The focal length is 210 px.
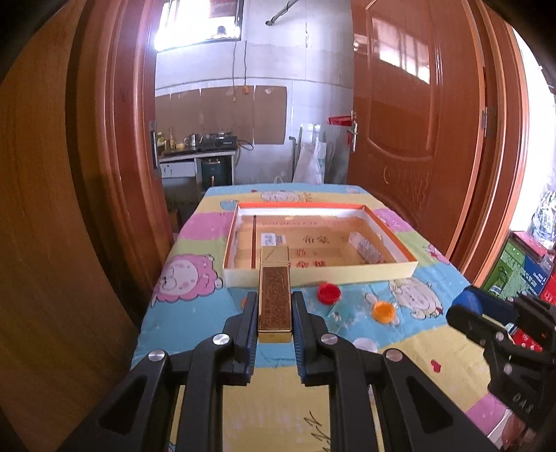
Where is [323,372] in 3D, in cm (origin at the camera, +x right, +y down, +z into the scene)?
(1.7, 4.7, 6.6)

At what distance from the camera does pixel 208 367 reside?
0.06 m

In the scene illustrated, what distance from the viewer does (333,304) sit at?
256mm

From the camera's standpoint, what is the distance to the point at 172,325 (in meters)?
0.22

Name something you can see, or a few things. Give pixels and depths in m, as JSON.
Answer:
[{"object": "orange cap", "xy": [383, 311], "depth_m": 0.233}, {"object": "long gold box", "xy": [274, 296], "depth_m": 0.115}, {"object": "red cap", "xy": [328, 291], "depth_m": 0.270}, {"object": "shallow cardboard tray", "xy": [312, 275], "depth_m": 0.277}, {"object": "cartoon-print cloth", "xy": [187, 278], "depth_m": 0.287}]

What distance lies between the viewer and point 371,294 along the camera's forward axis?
272 mm

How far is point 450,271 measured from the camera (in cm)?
31.3

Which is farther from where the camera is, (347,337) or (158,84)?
(158,84)

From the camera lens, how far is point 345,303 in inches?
10.21

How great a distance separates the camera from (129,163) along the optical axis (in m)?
0.22

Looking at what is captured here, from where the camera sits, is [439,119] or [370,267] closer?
[370,267]

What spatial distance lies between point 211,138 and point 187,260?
5.234 feet

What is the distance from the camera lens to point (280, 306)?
0.363 feet

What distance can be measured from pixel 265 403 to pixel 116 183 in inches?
11.49

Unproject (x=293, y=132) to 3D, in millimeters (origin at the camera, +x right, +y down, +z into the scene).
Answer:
(184, -1175, 2064)

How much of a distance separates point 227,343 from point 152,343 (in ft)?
0.59

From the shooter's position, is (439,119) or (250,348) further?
(439,119)

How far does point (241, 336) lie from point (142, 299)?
0.951ft
